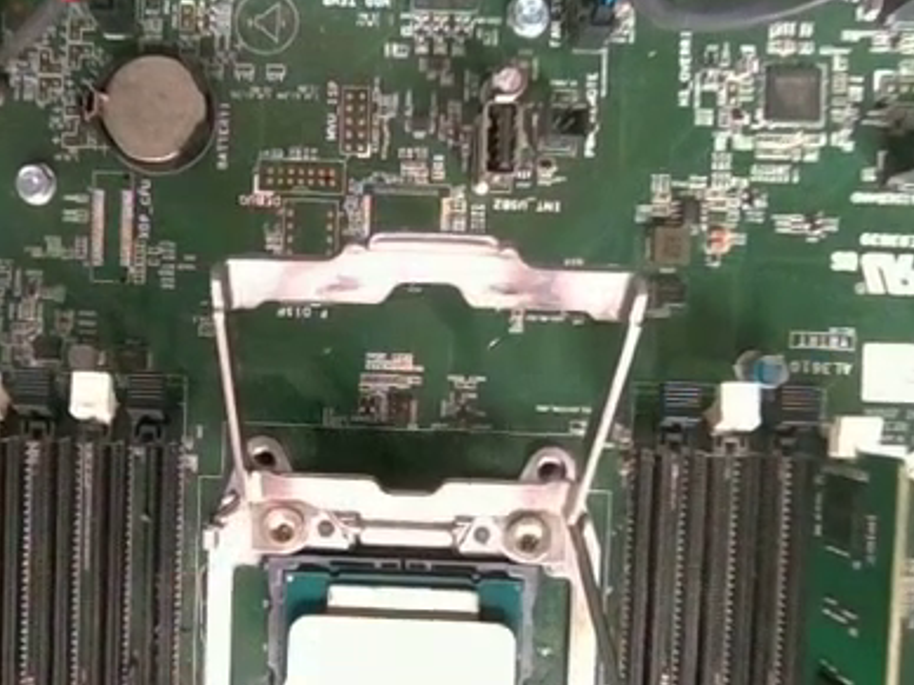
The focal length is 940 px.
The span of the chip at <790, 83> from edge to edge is 1.2 cm.
